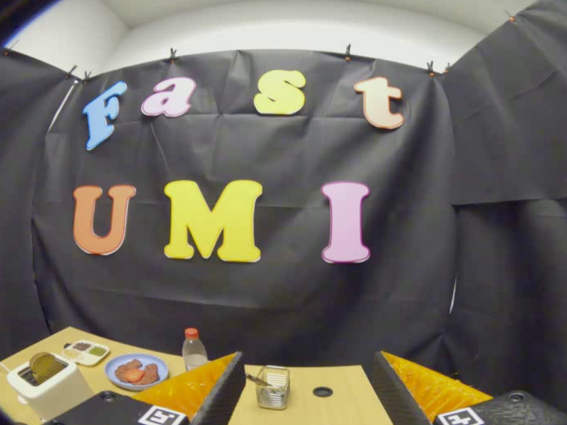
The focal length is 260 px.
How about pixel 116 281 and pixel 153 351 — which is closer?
pixel 153 351

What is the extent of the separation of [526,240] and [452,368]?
0.60 m

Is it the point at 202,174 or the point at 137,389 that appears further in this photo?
the point at 202,174

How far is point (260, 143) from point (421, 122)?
1.995ft

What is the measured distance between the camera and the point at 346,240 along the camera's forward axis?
0.87 meters

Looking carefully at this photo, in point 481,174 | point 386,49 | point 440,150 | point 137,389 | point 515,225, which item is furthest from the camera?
point 386,49

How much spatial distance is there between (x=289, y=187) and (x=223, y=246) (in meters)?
0.32

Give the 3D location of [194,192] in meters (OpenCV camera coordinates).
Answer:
(-0.316, -0.086, 0.905)

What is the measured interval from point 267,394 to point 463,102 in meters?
1.23

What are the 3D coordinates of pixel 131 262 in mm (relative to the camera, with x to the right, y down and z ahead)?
(-585, 199, 868)

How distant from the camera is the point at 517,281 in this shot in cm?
48.1

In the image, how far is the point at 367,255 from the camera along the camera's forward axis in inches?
33.96

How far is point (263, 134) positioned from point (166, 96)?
49.4 cm

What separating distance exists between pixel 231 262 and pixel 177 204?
0.31m

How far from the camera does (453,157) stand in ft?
2.67

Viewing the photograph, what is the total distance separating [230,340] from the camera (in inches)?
33.00

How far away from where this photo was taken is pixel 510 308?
0.48 meters

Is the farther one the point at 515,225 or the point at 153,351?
the point at 153,351

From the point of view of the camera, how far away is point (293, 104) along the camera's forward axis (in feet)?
3.01

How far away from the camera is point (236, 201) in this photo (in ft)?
2.96

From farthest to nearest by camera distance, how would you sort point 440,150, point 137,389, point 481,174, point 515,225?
point 440,150
point 481,174
point 515,225
point 137,389

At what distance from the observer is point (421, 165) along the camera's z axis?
33.76 inches

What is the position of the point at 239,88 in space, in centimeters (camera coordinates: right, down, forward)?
(-18.8, -56.6, 92.8)
